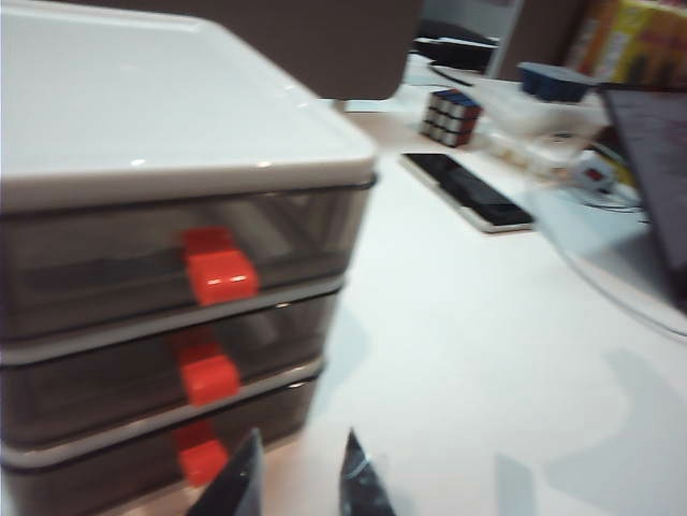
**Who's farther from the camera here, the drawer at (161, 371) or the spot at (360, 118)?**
The spot at (360, 118)

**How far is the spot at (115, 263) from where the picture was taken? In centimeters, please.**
13.8cm

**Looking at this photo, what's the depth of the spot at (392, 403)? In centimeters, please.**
28.3cm

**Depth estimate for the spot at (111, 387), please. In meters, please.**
0.166m

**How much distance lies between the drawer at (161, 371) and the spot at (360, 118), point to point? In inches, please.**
22.8in

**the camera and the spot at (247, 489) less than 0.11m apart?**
Yep

